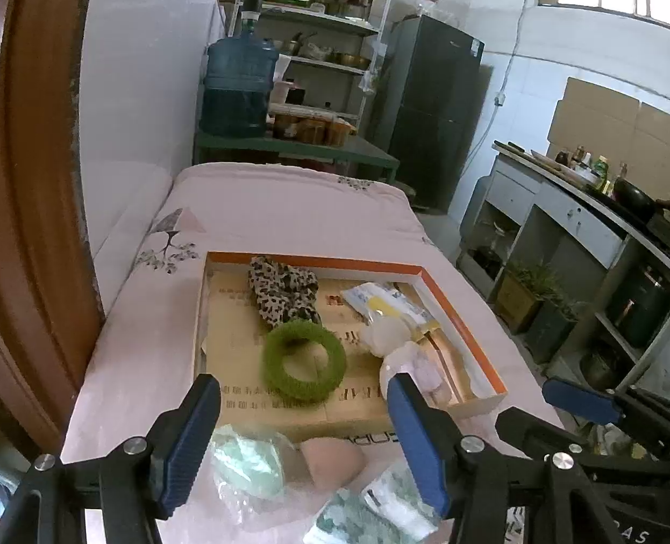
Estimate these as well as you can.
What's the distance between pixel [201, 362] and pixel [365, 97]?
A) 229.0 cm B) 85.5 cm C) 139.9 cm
A
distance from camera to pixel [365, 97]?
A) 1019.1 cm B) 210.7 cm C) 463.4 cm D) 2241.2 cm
B
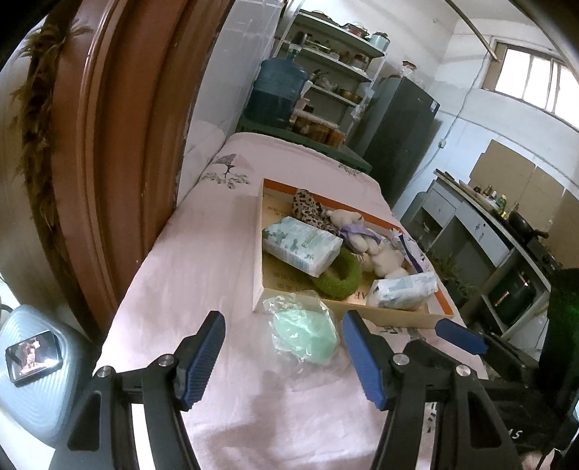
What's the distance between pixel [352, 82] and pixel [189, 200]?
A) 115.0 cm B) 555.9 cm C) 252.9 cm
C
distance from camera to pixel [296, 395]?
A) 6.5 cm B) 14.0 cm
B
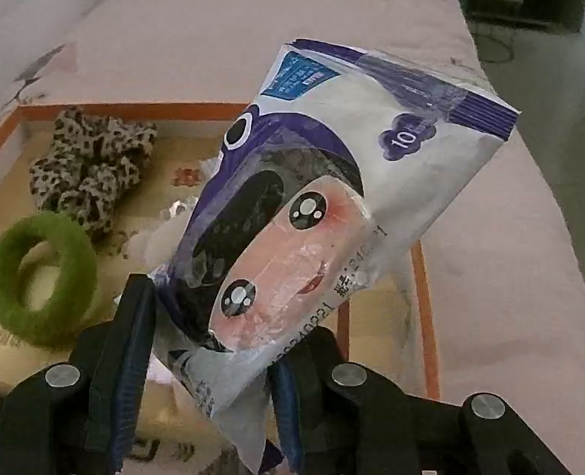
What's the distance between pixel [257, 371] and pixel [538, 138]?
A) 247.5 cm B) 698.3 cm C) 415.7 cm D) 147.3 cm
D
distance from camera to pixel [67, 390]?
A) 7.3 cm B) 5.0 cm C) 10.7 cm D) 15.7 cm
A
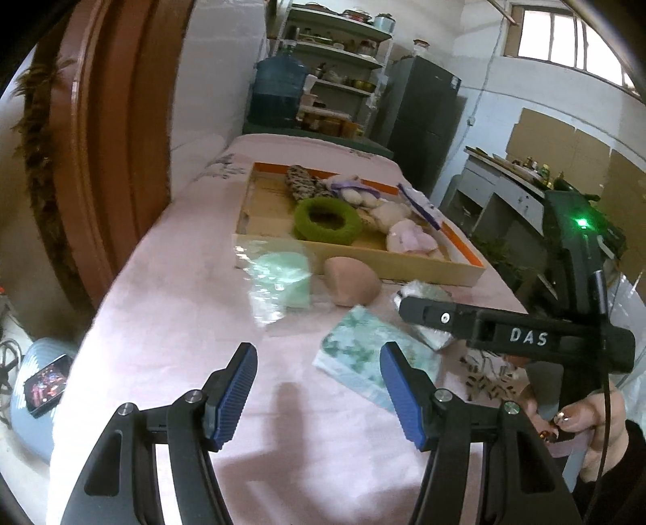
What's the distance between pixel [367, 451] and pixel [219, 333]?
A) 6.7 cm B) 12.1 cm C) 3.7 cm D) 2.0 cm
B
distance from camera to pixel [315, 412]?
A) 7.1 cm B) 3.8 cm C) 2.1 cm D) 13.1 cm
D
